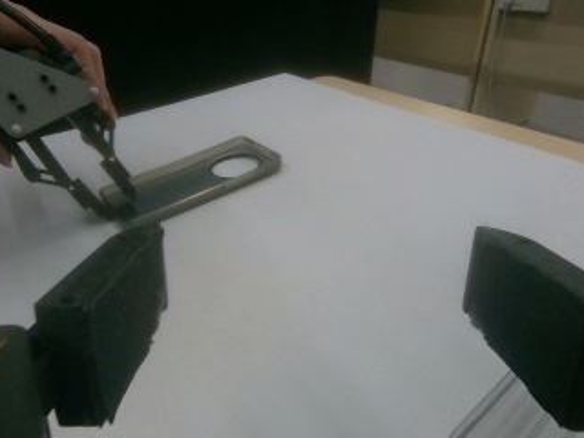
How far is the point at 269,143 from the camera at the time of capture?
1.475 ft

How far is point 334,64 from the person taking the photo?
1501mm

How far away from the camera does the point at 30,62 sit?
0.247m

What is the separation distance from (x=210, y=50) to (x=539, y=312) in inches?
46.44

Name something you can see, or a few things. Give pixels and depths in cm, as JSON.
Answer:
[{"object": "case", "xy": [203, 179], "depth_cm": 38.4}]

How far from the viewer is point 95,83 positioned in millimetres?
298

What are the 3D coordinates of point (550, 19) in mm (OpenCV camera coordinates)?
(910, -705, 1421)

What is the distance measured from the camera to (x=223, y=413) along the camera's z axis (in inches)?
7.59

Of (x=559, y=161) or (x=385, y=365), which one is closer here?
(x=385, y=365)

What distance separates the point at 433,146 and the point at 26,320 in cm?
39.4

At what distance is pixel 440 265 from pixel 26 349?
0.261m

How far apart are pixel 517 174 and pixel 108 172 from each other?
0.367 meters

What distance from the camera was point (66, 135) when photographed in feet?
1.608

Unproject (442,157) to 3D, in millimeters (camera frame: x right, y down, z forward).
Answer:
(152, -62, 406)

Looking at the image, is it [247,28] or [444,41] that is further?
[444,41]

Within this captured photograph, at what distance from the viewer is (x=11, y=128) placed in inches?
10.36

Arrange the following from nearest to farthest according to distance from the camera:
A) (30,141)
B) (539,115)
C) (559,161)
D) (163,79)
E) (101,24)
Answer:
(30,141)
(559,161)
(101,24)
(163,79)
(539,115)

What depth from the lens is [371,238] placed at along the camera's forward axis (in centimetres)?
30.3
